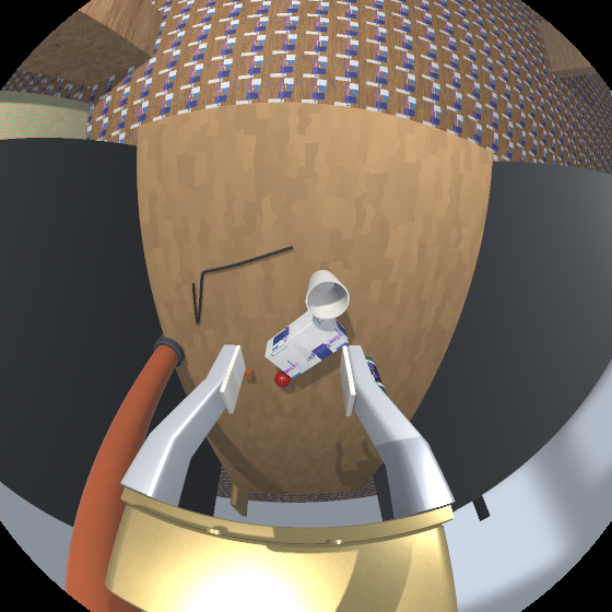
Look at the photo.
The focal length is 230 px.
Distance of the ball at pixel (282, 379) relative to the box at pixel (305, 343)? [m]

0.139 metres

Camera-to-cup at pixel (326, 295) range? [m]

That's 0.473 metres.

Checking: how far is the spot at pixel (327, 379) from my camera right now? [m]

Roughly 0.606 metres.

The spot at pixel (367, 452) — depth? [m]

0.849 metres from the camera.

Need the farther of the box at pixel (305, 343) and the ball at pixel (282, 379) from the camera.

Farther: the ball

